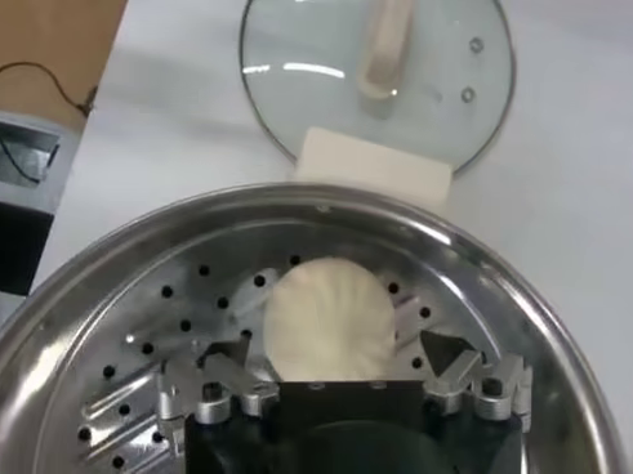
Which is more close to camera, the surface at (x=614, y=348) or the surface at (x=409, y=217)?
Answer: surface at (x=409, y=217)
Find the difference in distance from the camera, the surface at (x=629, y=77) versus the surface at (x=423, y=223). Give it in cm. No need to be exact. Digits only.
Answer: 22
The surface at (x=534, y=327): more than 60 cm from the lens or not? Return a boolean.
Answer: false
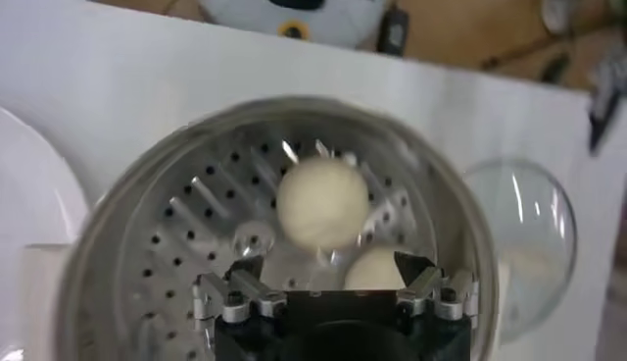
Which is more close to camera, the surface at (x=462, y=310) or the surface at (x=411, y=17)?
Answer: surface at (x=462, y=310)
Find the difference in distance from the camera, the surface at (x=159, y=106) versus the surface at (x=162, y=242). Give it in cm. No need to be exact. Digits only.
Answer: 12
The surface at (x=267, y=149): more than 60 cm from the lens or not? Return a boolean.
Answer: false
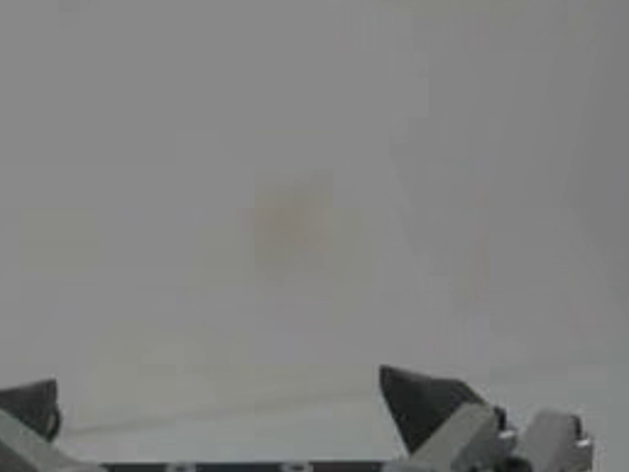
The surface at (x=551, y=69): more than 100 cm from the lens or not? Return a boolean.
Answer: false
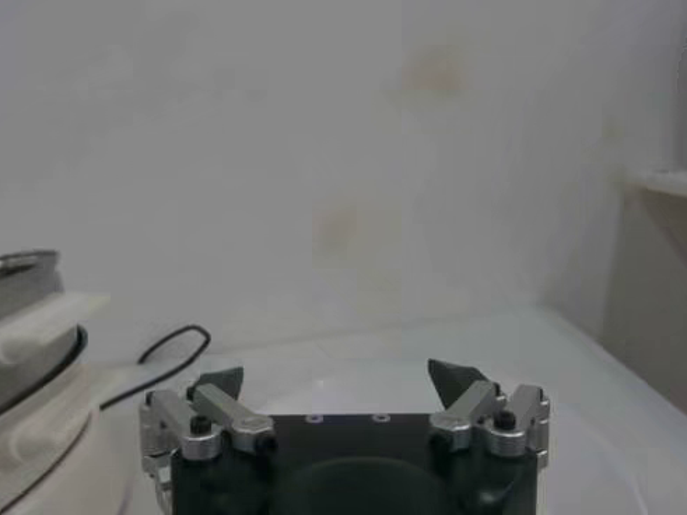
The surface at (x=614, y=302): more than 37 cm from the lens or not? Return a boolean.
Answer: true
